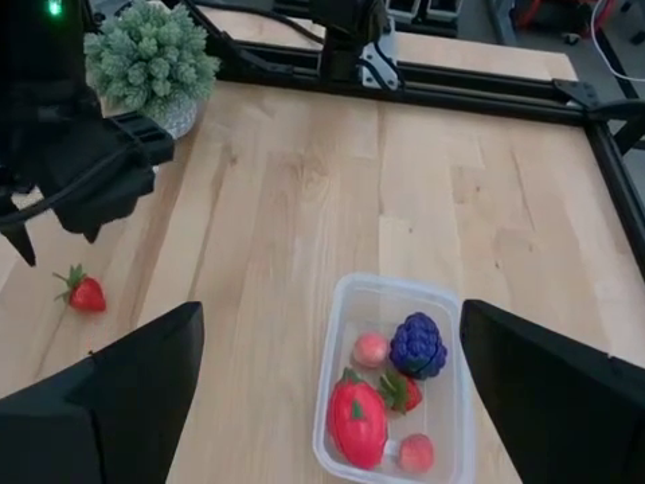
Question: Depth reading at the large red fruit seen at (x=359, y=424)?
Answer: about 335 mm

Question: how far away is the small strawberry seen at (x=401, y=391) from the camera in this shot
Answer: about 369 mm

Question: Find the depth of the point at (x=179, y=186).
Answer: about 502 mm

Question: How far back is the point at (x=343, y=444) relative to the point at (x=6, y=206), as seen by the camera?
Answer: about 88 mm

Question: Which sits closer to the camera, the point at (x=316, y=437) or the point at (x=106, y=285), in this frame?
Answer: the point at (x=316, y=437)

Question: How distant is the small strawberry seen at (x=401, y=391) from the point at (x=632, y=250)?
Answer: about 358 mm

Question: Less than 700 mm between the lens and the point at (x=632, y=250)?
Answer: yes

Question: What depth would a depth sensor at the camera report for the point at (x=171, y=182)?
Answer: about 504 mm

